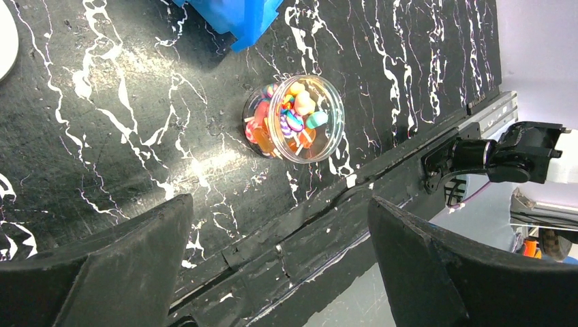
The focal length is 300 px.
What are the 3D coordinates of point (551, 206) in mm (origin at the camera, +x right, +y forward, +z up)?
(645, 699, -97)

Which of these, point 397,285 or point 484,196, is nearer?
point 397,285

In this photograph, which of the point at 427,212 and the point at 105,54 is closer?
the point at 105,54

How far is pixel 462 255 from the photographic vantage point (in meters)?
0.074

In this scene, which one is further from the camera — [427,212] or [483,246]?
[427,212]

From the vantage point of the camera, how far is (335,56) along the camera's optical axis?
1.200 ft

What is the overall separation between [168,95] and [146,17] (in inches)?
2.56

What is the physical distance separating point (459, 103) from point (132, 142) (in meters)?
0.554

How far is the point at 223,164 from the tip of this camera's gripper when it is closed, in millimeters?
158

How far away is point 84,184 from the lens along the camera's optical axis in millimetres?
231

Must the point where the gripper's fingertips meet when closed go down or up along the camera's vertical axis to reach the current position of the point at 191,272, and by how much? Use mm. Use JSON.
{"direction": "down", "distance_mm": 86}

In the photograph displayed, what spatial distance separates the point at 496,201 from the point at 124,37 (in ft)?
2.566

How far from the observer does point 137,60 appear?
0.244m

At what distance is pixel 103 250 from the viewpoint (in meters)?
0.079

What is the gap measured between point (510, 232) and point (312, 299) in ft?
2.125

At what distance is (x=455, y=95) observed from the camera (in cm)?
53.7

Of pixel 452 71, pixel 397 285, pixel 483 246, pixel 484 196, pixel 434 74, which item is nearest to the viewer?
pixel 483 246

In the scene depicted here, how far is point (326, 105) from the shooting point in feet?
0.958

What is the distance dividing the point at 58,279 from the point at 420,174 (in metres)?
0.512

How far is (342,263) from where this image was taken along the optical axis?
1.316 ft

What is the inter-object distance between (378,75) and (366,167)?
0.131m

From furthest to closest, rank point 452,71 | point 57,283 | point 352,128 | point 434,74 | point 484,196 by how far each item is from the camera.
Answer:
point 484,196
point 452,71
point 434,74
point 352,128
point 57,283

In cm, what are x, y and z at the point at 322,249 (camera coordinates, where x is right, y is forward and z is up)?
(5.0, 38.3, -10.8)

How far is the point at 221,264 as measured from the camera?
0.306 m

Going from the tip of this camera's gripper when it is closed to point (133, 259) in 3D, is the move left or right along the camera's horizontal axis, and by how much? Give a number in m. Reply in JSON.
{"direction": "left", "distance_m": 0.045}

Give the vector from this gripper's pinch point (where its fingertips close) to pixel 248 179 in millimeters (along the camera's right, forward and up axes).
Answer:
(-35, 162, 4)

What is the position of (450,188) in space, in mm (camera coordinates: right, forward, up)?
(312, 546, -41)
